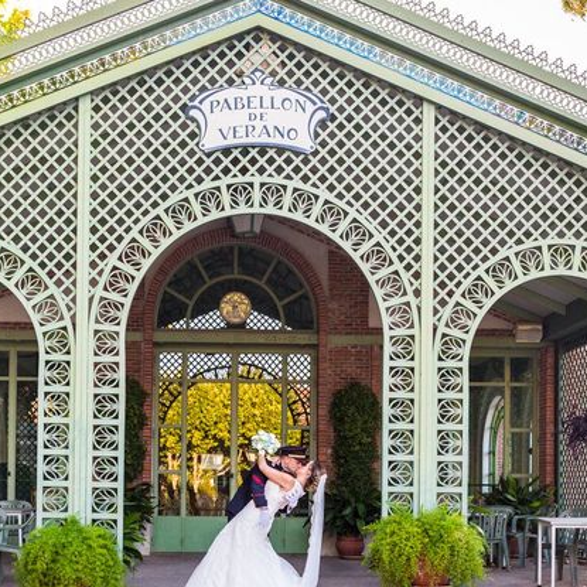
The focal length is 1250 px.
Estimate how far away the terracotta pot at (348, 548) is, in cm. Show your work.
Endpoints: (335, 545), (364, 545)
True span ≈ 35.1 cm
Span in the image = 364 - 335 = 29 px
Depth = focal length · true span / span in the image = 1250 · 35.1 / 29 = 1512.9 cm
